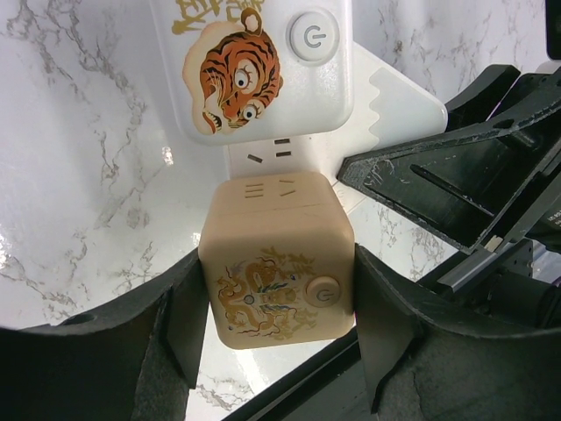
From the camera, which is not to the right of the other, the beige cube at pixel 277,245 or the power strip? -> the beige cube
Sweeping the beige cube at pixel 277,245 away from the power strip means moving it which way in the image, left or right? -> left
To drag a selection box from the center of the beige cube at pixel 277,245 to the center of the power strip in top-origin pixel coordinates, would the y displacement be negative or positive? -> negative
